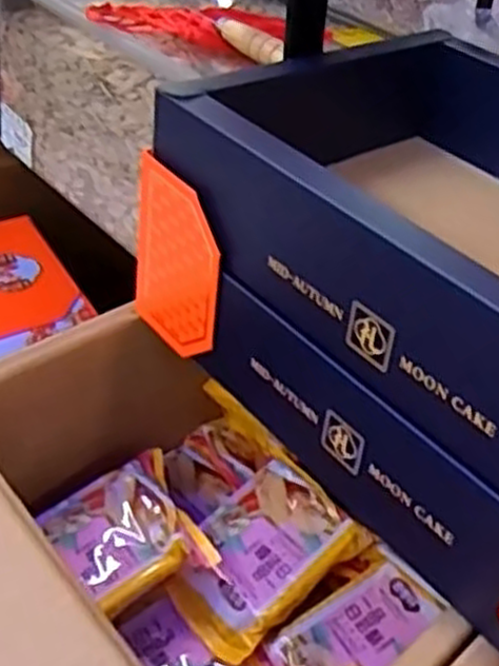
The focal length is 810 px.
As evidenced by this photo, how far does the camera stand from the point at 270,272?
42.2 centimetres

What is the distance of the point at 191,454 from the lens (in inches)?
25.41

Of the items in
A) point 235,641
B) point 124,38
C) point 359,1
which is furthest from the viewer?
point 359,1

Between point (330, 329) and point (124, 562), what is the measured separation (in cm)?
22.5

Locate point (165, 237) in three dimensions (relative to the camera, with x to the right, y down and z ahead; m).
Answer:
(-0.050, -0.058, 0.482)

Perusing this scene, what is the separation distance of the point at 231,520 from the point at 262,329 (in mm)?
177

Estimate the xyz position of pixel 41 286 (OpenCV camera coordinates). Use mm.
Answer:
(-265, -65, 1061)

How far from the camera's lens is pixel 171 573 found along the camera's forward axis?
1.790 ft

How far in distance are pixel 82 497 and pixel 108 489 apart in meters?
0.017

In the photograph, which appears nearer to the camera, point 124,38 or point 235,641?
point 235,641

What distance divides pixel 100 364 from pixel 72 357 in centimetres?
2.6

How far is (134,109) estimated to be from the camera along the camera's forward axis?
0.652 m

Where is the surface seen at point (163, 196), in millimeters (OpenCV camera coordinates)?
(-50, -80, 466)

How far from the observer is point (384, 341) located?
0.370 meters

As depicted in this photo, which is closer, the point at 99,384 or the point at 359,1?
the point at 99,384

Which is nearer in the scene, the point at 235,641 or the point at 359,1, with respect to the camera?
the point at 235,641

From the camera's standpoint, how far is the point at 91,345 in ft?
1.730

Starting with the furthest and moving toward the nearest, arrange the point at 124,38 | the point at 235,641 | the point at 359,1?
1. the point at 359,1
2. the point at 124,38
3. the point at 235,641

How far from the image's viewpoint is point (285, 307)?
0.421 meters

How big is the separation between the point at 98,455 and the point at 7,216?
0.652 m

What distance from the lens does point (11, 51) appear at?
780mm

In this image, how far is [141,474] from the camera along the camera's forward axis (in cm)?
56.4

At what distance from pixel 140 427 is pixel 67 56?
1.096 feet
